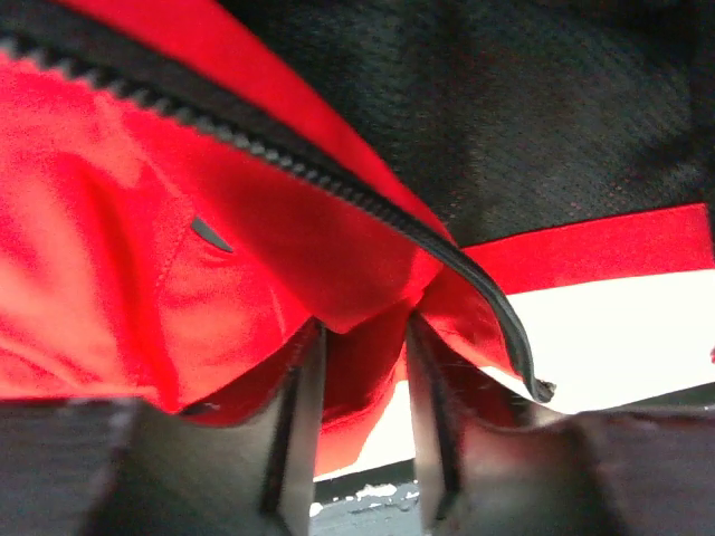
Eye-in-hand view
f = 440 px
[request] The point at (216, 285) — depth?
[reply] 14.0 cm.
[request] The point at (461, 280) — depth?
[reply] 13.6 cm.
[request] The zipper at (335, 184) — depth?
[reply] 9.3 cm.
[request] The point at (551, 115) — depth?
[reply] 11.5 cm.
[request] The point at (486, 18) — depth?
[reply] 10.2 cm.
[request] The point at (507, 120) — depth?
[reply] 11.5 cm.
